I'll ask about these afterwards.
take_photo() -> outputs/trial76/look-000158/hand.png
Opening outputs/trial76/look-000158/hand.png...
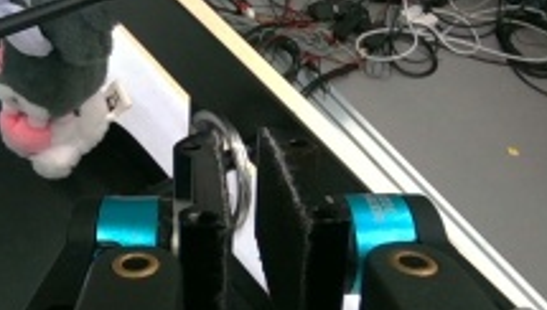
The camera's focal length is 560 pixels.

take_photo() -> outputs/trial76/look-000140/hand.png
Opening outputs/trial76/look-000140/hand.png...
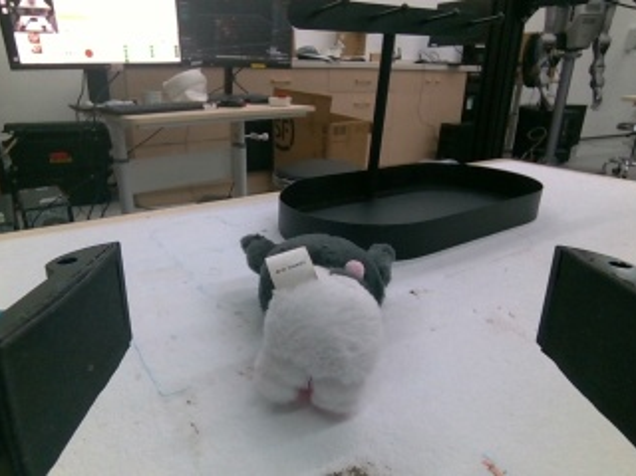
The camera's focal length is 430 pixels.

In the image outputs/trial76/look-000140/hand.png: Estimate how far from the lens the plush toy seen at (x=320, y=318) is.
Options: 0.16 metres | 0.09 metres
0.16 metres
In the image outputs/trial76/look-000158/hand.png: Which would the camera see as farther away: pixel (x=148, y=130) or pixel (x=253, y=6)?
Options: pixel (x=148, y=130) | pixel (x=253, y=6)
pixel (x=253, y=6)
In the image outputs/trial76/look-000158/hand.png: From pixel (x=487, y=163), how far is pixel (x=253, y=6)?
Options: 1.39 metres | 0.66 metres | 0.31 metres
0.66 metres
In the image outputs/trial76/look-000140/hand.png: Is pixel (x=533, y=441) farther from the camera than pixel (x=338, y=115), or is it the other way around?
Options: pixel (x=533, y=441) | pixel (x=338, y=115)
pixel (x=338, y=115)
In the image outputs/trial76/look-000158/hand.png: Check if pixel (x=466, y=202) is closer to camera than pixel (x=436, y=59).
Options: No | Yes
Yes
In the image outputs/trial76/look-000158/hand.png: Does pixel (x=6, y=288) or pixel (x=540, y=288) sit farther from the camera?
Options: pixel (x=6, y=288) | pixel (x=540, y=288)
pixel (x=540, y=288)
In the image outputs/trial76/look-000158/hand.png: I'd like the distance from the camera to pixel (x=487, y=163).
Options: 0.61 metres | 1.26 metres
1.26 metres
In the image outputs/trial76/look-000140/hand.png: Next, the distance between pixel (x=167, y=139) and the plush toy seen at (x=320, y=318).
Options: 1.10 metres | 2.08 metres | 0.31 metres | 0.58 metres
2.08 metres
